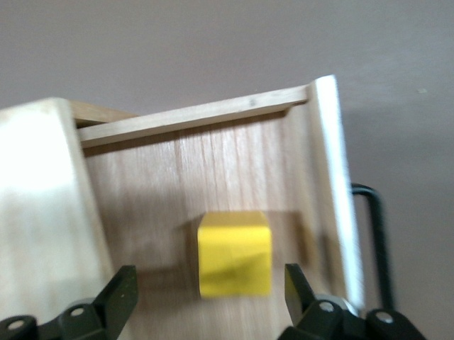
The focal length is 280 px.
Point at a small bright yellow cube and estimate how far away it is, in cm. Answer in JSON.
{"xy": [234, 239], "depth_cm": 16.9}
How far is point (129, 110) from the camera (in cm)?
35.7
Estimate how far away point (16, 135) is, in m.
0.154
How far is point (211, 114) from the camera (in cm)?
17.4
